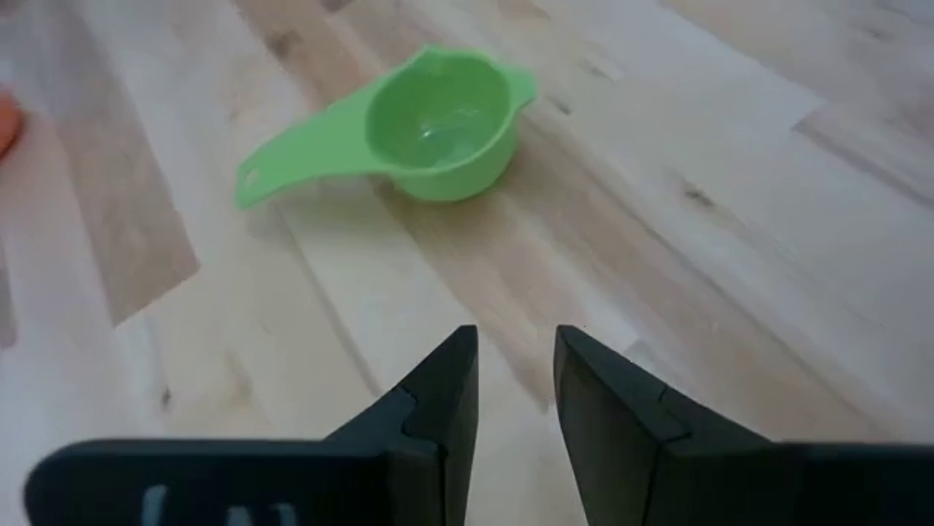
* **Gripper-view vertical move to the green cup located at (x=435, y=124):** up
* **the green cup located at (x=435, y=124) depth along approach from fingertips (inches):** 5.3
* **lateral move to align with the green cup located at (x=435, y=124) (inches; count right as positive):** -1.2
